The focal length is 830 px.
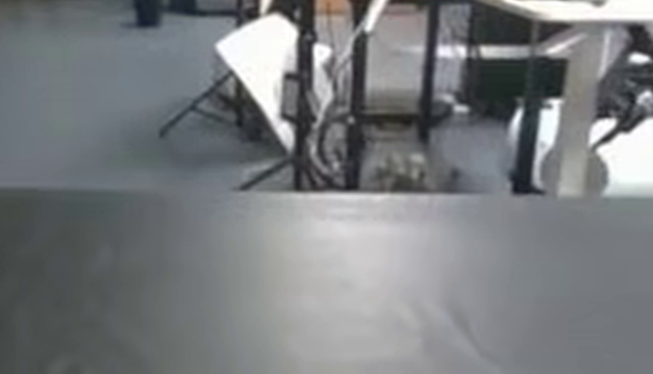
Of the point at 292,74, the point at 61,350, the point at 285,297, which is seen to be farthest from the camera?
the point at 292,74

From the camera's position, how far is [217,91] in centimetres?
383.6

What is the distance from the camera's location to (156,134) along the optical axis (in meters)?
3.45

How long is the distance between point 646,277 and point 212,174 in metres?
2.60

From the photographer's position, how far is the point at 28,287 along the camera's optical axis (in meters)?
0.47

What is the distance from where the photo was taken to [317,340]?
0.43m

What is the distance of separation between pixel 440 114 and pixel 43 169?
1.75m

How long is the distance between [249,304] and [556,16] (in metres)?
1.14

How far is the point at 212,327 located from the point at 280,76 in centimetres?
298.4

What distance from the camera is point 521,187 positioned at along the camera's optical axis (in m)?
2.46

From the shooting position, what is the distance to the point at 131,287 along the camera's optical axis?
47.2 cm

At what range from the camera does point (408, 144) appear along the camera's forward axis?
10.792 ft

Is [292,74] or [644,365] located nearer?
[644,365]

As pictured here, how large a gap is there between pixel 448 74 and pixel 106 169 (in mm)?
1906

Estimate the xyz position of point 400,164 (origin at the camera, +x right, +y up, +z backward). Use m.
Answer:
(0.246, 0.077, -2.961)

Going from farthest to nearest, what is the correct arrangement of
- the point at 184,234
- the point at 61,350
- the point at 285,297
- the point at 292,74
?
the point at 292,74 > the point at 184,234 > the point at 285,297 > the point at 61,350

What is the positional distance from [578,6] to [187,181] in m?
1.72

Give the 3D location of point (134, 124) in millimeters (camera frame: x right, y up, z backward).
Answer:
(-856, 278, -3596)

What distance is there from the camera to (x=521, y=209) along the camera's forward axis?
0.61m

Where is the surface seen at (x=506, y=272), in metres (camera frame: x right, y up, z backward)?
(0.105, -0.052, -0.515)

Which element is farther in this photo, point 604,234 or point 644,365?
point 604,234

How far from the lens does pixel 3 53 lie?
4817 mm

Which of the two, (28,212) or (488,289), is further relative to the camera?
(28,212)
